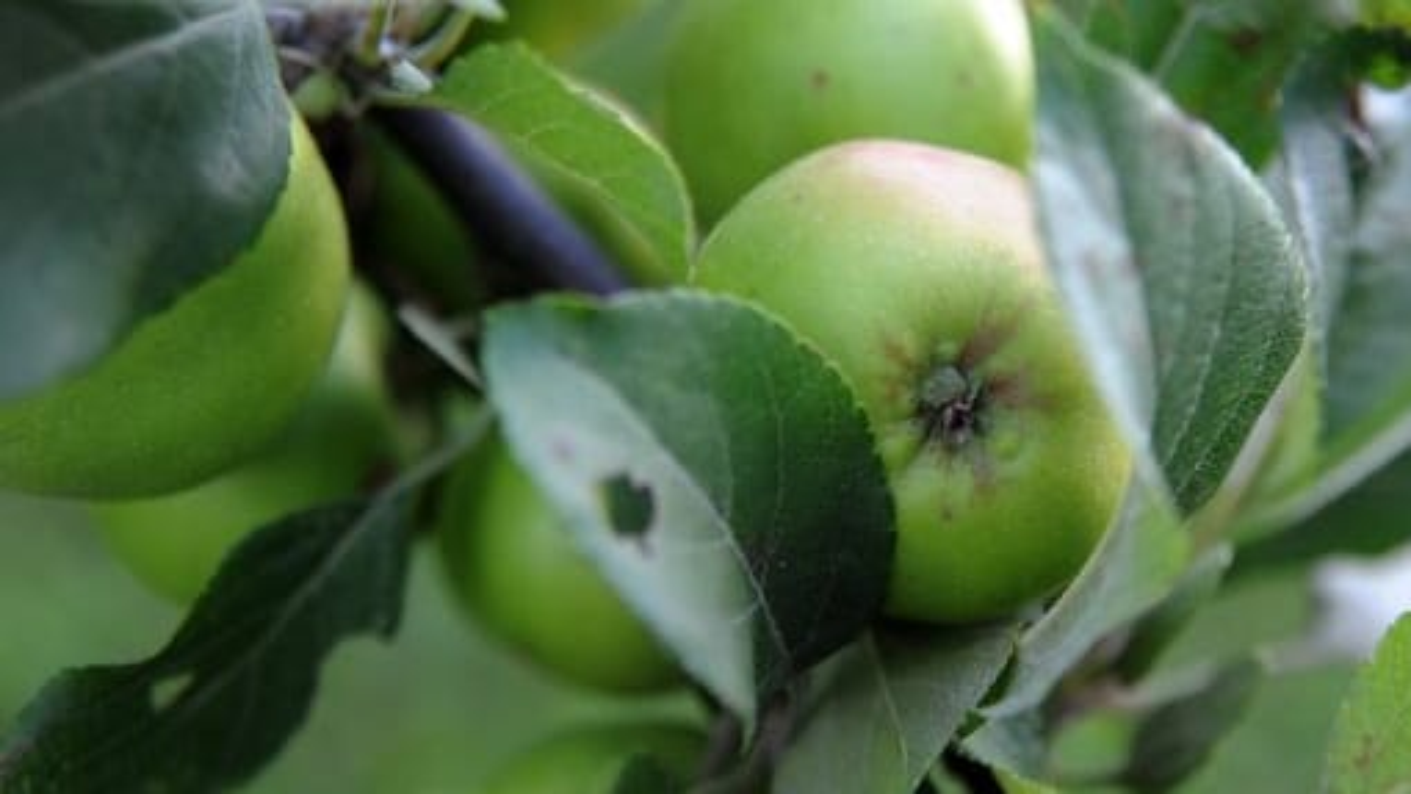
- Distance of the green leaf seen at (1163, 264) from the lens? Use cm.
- around 38.6 cm
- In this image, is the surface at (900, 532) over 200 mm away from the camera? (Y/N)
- Y
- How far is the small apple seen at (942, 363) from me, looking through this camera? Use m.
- around 0.437 m
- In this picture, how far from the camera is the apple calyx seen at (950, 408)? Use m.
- around 0.438 m
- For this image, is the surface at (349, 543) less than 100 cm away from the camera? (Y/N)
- Y
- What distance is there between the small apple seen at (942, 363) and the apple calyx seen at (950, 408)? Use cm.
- around 0.6 cm
